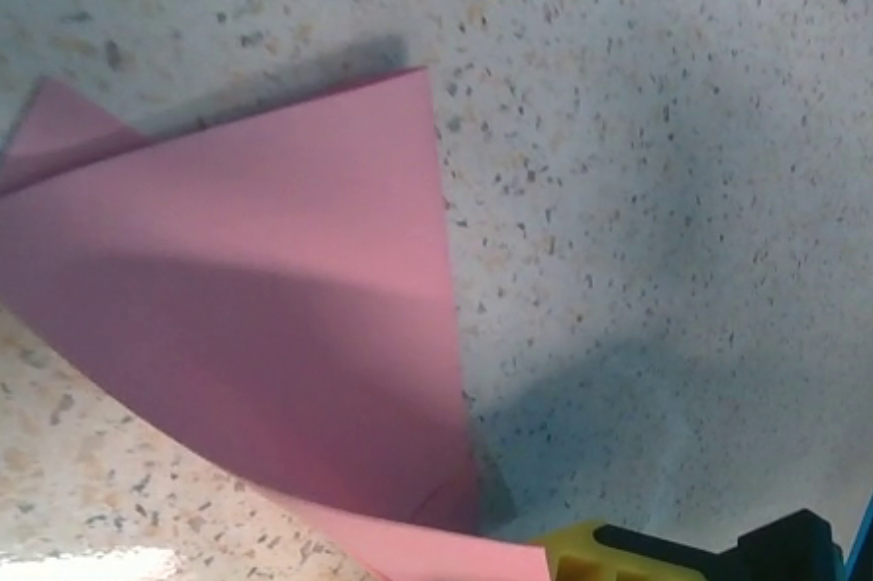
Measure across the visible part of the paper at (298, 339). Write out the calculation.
Real size ~ 7.5 cm
Opposite edges: (215, 462), (435, 139)
Apparent size = sqrt((435 - 215)**2 + (462 - 139)**2) = 391 px
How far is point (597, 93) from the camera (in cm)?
18.7
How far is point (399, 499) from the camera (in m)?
0.18
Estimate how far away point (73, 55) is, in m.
0.10
